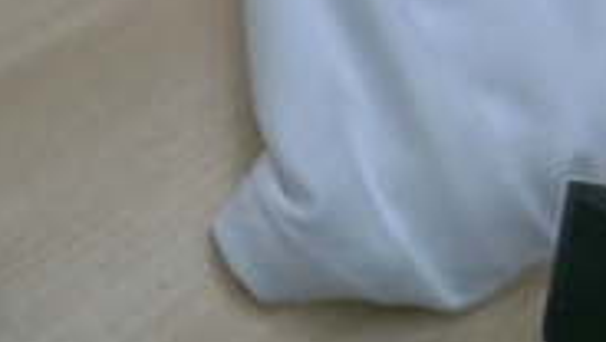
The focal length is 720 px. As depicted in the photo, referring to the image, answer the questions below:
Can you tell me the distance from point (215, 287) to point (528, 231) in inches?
1.83

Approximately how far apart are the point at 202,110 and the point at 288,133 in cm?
3.3

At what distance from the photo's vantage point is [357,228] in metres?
0.10

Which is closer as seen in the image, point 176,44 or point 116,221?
point 116,221

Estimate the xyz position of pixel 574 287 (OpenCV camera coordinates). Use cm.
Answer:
(3.1, 1.4, 9.1)

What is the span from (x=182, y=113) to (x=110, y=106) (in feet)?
0.04

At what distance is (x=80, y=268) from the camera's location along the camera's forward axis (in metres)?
0.11

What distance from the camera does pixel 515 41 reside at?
127mm

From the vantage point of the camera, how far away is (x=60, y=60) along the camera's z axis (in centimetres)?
12.9

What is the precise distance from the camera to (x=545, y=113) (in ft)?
0.38

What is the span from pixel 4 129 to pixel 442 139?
0.07 m

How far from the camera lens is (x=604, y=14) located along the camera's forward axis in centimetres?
13.7

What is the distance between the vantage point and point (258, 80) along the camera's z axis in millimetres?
111

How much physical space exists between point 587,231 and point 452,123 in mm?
24

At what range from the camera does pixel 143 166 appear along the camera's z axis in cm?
12.2

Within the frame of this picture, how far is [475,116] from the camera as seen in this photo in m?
0.11

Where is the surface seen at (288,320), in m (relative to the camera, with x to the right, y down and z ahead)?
(-0.003, 0.024, 0.114)

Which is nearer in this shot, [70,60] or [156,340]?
[156,340]

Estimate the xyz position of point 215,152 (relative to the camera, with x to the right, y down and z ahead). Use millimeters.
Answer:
(-16, -3, 127)
